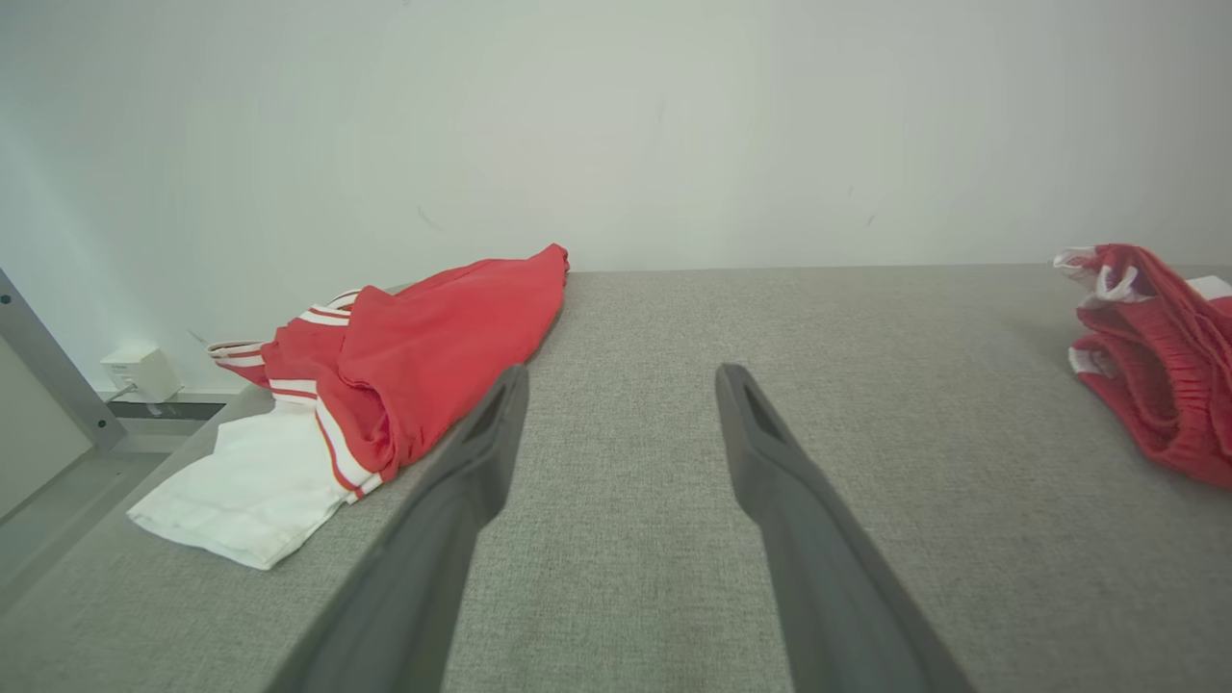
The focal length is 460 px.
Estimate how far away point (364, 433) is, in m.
0.239
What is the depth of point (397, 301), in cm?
33.7
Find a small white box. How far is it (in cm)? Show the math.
Position in the image: (139, 367)
Edge pixels: (117, 390), (166, 359)
Span in the image = √((166 − 117)² + (390 − 359)²) = 58 px
Real span ≈ 8.8 cm
Distance = focal length × real span ÷ span in the image = 460 × 8.8 ÷ 58 = 69.8 cm
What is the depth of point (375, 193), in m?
0.608
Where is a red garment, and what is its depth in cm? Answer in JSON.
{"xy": [387, 359], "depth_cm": 27.1}
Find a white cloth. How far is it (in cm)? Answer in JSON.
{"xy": [242, 506], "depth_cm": 23.3}
